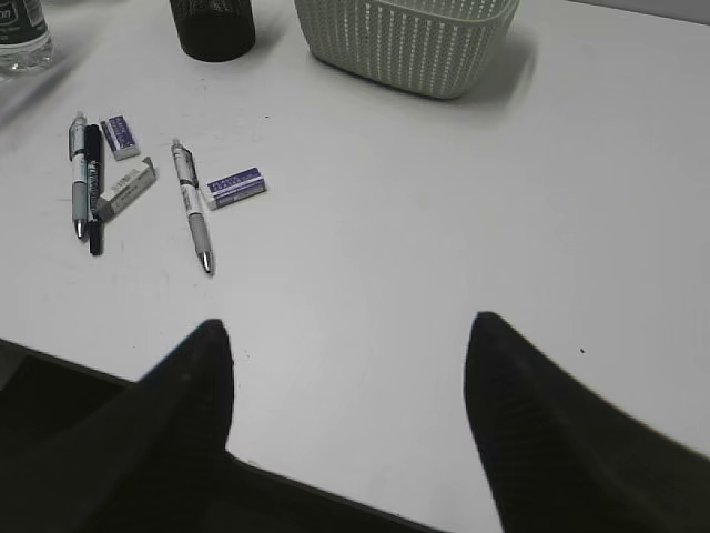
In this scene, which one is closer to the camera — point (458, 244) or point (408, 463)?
point (408, 463)

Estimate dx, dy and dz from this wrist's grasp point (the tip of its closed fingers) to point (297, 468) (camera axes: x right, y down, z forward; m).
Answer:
(-0.033, 0.102, 0.193)

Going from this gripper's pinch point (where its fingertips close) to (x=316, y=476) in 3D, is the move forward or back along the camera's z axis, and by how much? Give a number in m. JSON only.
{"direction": "forward", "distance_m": 0.190}

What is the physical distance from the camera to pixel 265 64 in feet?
1.77

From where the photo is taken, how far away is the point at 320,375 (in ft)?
1.14

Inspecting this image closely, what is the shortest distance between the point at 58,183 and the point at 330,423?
29.7 cm

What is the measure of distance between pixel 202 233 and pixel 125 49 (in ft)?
0.86

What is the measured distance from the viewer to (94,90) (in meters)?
0.51

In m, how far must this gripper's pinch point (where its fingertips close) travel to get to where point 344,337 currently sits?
0.24

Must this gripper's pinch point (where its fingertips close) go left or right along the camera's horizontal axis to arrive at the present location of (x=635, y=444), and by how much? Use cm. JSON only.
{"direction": "right", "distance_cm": 3.8}

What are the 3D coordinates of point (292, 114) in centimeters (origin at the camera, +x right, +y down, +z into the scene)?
(-6.0, -12.0, 49.6)

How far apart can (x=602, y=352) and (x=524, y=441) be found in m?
0.30

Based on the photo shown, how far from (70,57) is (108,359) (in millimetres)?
344

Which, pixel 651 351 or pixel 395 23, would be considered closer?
pixel 651 351

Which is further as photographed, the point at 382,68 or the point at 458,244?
the point at 382,68

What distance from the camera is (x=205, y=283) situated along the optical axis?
1.270ft

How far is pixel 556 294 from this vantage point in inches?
15.08

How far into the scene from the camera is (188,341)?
0.342ft

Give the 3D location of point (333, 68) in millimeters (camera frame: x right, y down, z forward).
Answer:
(-24, -175, 538)

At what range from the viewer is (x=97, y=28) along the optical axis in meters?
0.57

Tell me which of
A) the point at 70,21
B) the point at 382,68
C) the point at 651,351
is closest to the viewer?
the point at 651,351

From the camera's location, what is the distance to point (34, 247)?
1.331ft

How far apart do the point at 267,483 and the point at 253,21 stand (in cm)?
43.4

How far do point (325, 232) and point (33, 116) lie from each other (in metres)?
0.30

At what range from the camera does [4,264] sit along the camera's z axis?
39.6cm

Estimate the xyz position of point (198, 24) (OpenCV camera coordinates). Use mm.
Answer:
(-151, -209, 517)

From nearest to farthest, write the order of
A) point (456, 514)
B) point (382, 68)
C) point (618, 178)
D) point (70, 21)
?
point (456, 514), point (618, 178), point (382, 68), point (70, 21)
